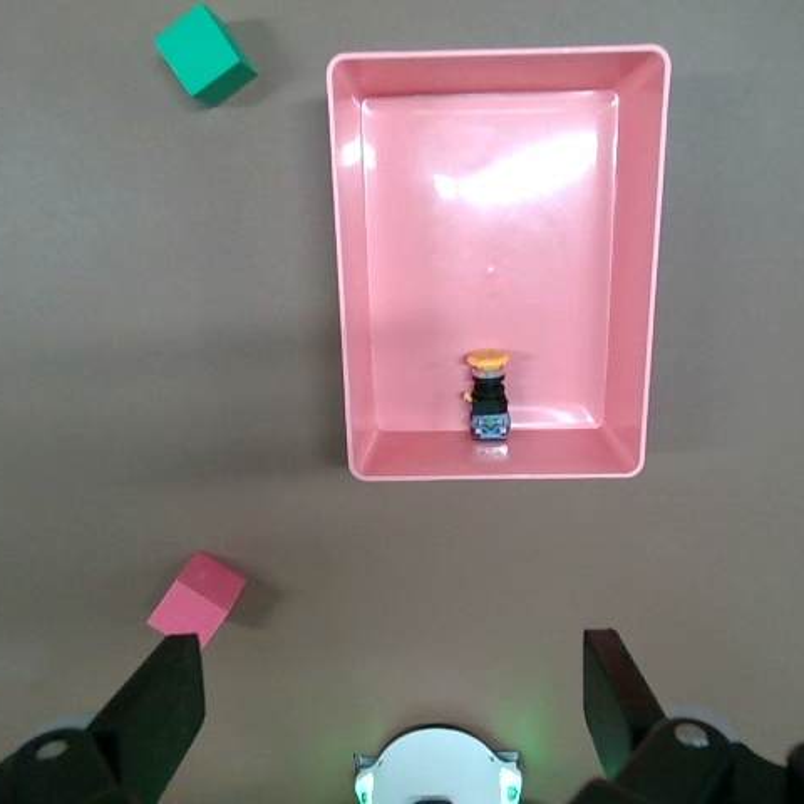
(1) How far left or right should I steer the arm to line up with the pink tray located at <342, 252>?
(1) 2 inches right
(2) 2 inches left
Solution: 2
(2) How far above or below the gripper's pointing line does the pink tray located at <342, 252> sit in the in-hand camera?
(1) 5 inches down
(2) 5 inches up
Solution: 2
(3) camera to the pink tray located at <342, 252> distance pls
(1) 13 inches
(2) 19 inches
Solution: 2
